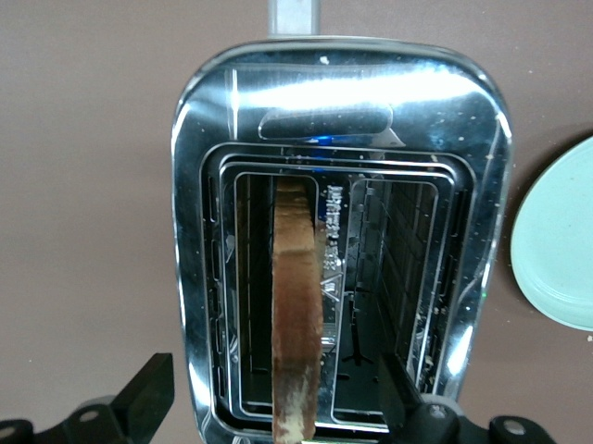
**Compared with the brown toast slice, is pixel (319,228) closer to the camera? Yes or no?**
no

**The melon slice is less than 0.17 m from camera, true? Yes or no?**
not found

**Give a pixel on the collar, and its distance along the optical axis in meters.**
no collar in view

